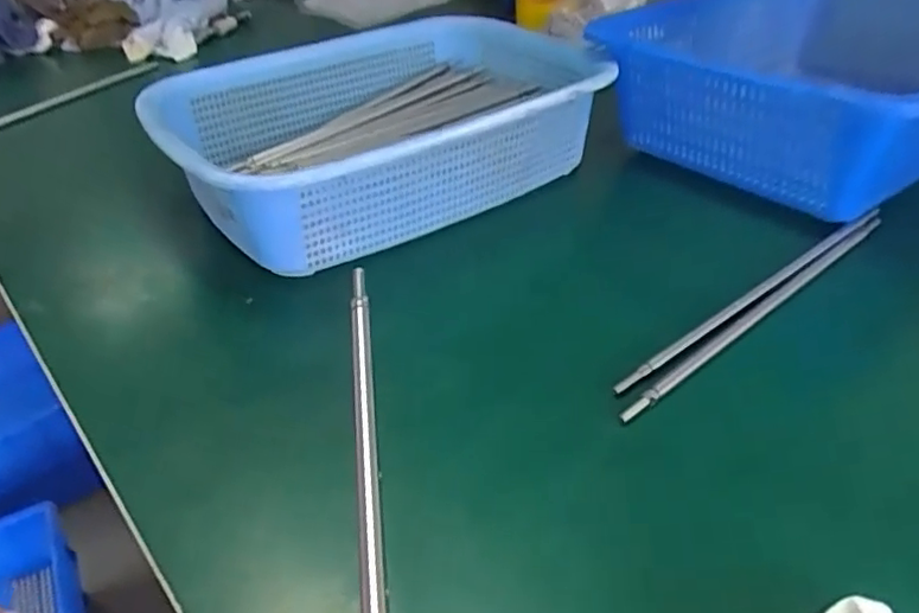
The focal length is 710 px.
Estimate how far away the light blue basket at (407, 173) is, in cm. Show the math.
Edge pixels: (184, 176), (618, 72)
Real size ≈ 36.6 cm
Size in pixels = √((618 − 184)² + (176 − 72)²) = 446 px
Depth = focal length × real size / size in pixels = 710 × 36.6 / 446 = 58.3 cm
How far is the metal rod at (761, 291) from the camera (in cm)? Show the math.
Edge pixels: (614, 393), (878, 210)
Real size ≈ 20.1 cm
Size in pixels = √((878 − 614)² + (393 − 210)²) = 321 px
Depth = focal length × real size / size in pixels = 710 × 20.1 / 321 = 44.5 cm
